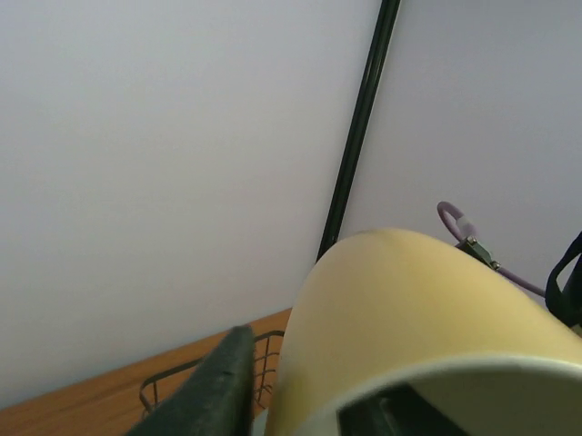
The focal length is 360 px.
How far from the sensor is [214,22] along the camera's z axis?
523 millimetres

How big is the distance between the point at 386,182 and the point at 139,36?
589 millimetres

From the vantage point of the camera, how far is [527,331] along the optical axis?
0.066m

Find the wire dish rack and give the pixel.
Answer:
(182,372)

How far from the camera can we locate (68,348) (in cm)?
51.9

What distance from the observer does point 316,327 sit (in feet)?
0.289

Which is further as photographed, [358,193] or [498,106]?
[358,193]

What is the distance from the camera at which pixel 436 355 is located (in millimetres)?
62

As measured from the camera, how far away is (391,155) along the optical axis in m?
0.825

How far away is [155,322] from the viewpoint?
62.1 centimetres

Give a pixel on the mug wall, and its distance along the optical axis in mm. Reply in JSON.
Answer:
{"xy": [409, 318], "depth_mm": 73}

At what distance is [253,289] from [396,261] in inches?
28.17

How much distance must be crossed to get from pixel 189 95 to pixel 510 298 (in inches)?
21.10

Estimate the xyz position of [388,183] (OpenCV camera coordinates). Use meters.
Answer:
(0.236, -0.083, 0.835)

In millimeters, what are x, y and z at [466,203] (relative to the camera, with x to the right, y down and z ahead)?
(362, -33, 721)

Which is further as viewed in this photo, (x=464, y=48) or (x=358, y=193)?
(x=358, y=193)

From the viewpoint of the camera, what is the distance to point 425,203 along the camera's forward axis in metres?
0.778

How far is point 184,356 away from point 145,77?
1.553 ft

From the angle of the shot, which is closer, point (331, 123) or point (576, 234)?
point (576, 234)
